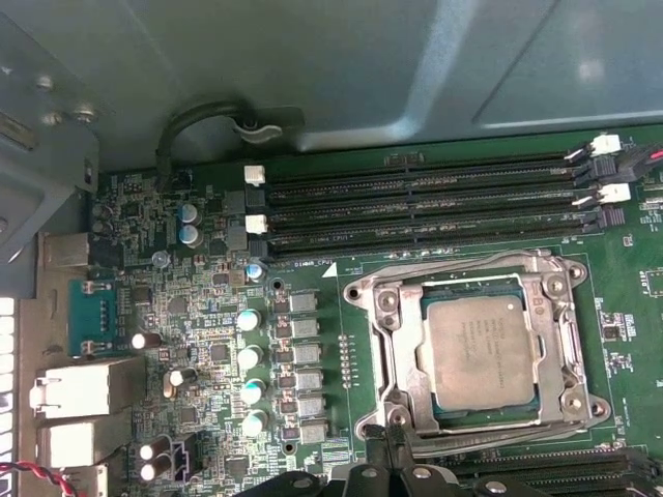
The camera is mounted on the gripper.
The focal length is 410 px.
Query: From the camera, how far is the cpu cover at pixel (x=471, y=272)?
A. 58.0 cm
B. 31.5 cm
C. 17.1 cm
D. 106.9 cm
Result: C.
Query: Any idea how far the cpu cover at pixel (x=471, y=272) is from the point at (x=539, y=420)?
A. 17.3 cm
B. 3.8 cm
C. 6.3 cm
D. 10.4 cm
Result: C.
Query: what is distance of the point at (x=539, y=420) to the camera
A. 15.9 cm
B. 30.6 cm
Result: A.
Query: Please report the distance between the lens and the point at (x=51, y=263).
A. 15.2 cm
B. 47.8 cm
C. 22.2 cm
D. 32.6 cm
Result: A.
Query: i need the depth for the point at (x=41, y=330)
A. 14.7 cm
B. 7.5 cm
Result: A.
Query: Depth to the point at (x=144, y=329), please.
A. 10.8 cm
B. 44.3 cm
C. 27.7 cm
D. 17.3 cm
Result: D.
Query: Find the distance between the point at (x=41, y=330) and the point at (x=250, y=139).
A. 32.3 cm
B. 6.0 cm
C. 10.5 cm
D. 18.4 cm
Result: C.
